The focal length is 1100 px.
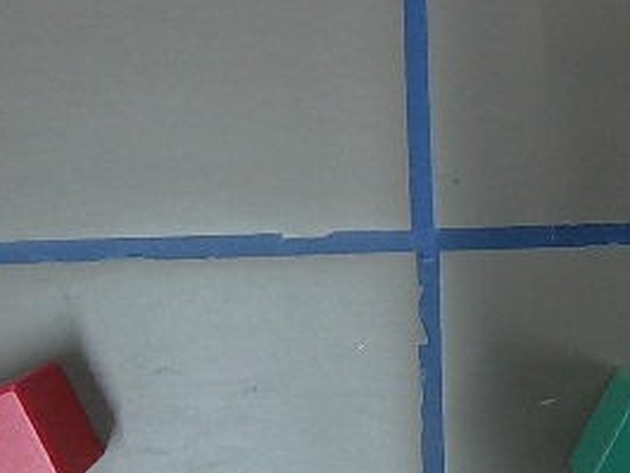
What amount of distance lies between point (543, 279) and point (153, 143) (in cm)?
18.1

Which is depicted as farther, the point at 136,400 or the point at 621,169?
the point at 136,400

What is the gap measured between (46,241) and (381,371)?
0.523ft

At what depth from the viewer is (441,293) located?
48.4 cm

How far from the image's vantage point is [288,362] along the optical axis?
0.493 meters

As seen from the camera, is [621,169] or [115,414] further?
[115,414]

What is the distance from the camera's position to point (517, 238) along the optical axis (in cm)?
47.8

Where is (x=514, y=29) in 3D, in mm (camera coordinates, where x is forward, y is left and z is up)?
(470, -86, 89)

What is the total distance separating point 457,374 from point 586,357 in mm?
57

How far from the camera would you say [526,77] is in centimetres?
47.2

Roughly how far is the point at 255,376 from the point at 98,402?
7.2 cm

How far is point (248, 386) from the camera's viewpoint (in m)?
0.496

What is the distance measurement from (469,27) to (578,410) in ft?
0.574

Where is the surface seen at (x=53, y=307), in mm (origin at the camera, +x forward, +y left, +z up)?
(502, 116, -32)

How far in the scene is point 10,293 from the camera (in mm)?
503

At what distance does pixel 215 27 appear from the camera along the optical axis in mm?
483

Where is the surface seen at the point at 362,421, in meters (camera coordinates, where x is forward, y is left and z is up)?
(0.492, -0.021, -0.083)

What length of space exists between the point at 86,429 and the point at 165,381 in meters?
0.040

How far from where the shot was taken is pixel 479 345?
484mm

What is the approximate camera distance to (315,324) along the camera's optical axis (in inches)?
19.30
